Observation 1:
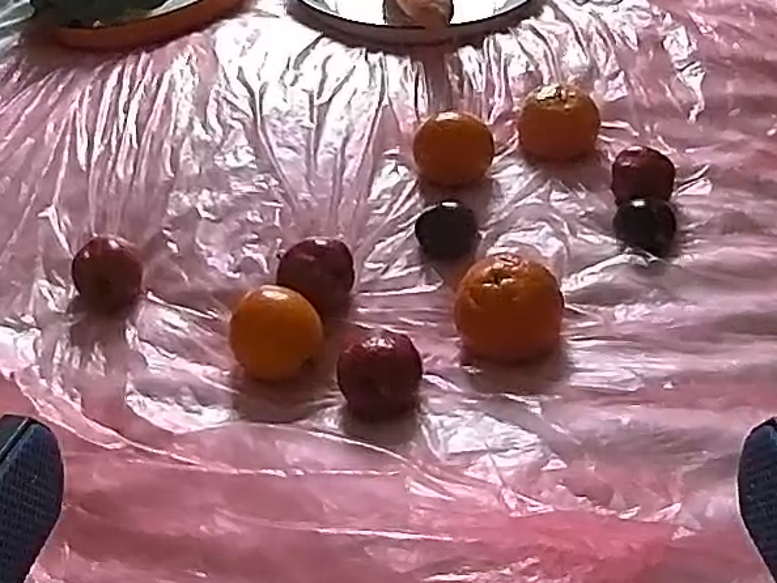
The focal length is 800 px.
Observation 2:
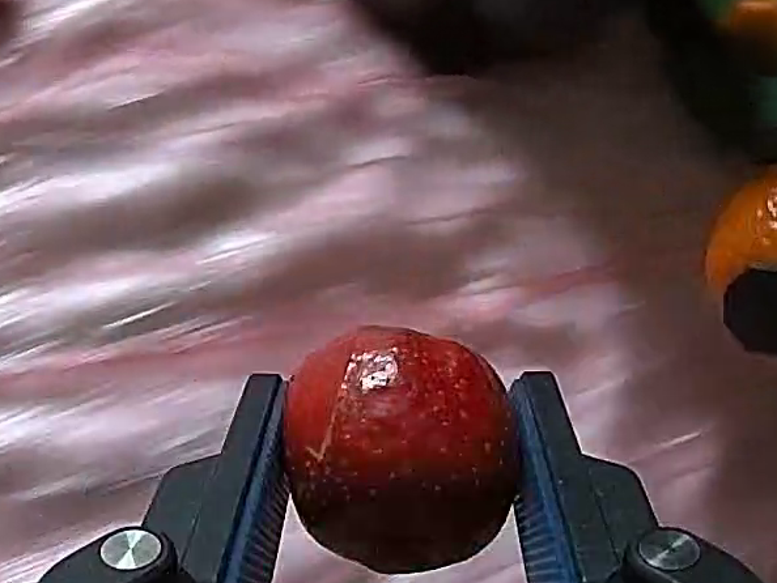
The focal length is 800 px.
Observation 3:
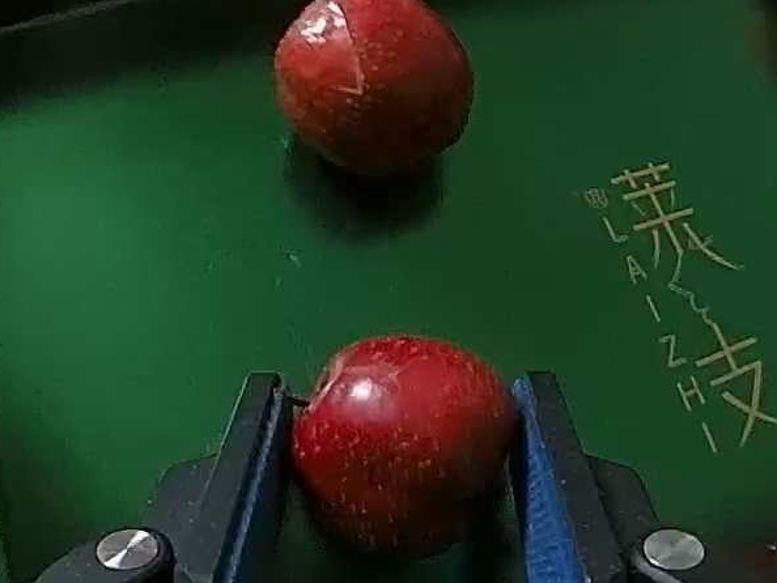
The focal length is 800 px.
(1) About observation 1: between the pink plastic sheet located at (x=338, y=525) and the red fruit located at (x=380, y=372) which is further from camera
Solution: The red fruit
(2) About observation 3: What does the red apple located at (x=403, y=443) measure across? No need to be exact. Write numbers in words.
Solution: Three centimetres
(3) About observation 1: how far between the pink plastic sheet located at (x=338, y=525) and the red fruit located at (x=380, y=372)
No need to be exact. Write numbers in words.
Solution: Six centimetres
